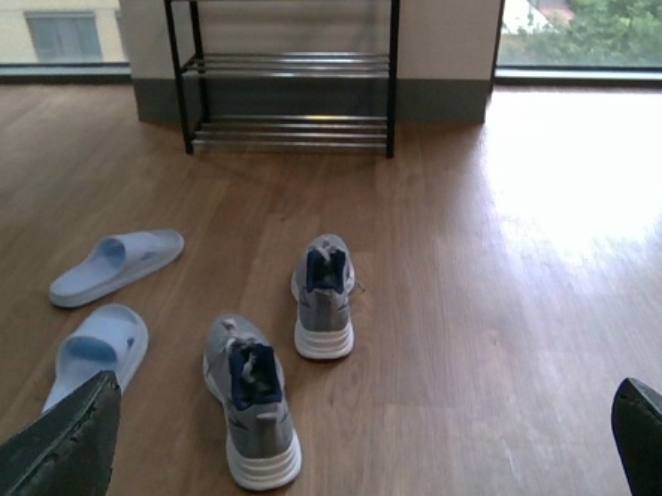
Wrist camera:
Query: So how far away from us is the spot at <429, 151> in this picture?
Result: Maybe 147 cm.
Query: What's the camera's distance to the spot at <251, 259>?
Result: Approximately 106 cm.
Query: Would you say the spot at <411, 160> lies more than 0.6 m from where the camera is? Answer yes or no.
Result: Yes
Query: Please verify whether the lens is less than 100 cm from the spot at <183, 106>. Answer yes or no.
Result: No
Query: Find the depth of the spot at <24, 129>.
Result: 161 cm from the camera.
